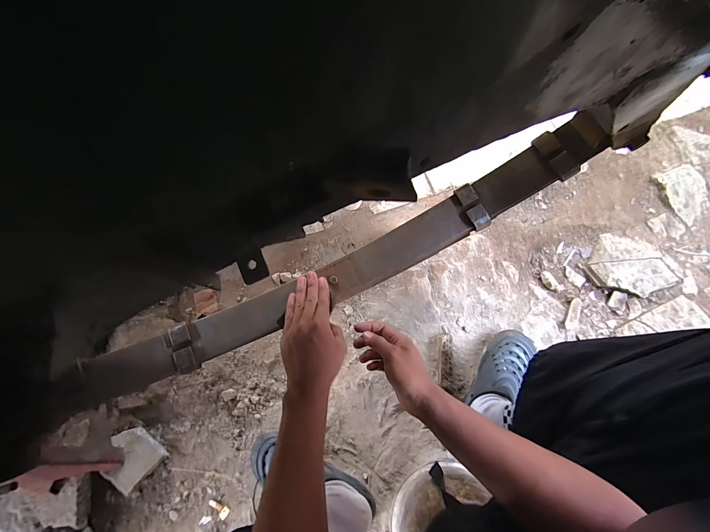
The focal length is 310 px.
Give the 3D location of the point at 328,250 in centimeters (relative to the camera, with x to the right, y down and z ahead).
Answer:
(-6.9, -4.0, 80.6)

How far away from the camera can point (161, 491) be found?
26.18 inches

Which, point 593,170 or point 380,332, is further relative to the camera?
point 593,170

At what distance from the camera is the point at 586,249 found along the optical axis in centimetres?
79.7

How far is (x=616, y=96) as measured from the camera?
0.911 ft

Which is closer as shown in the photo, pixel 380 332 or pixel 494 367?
pixel 380 332

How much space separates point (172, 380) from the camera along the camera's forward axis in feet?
2.30

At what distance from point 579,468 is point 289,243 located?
0.68m

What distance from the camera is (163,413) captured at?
688 mm

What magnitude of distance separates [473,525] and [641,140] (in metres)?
0.53

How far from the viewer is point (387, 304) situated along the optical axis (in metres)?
0.74

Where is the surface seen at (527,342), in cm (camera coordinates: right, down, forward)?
(37.3, 16.6, 67.0)

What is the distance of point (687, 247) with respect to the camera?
0.77 m

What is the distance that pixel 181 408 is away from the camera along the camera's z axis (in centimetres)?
69.3

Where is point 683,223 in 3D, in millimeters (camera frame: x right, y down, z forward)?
(836, -108, 788)

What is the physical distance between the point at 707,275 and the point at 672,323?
16.5 cm

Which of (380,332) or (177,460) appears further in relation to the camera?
(177,460)

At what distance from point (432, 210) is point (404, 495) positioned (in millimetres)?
570

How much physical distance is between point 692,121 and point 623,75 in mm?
1038

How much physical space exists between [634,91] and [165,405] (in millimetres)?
919

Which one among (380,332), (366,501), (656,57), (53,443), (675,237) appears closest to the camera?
(656,57)

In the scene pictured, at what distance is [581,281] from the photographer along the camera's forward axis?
0.78m

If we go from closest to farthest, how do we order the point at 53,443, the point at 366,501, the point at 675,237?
1. the point at 366,501
2. the point at 53,443
3. the point at 675,237
